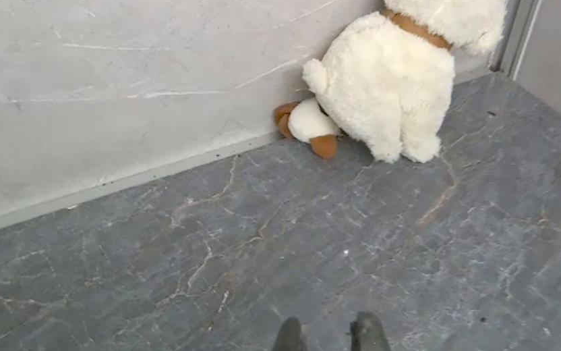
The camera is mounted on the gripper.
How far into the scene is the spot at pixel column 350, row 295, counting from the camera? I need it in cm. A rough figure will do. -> The spot at pixel column 350, row 295 sits about 40cm away.
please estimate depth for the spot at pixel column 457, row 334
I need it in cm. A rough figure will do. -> The depth is 38cm.
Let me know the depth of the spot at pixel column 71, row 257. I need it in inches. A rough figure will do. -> It's about 17in away.
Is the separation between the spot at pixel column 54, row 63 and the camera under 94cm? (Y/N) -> Y.
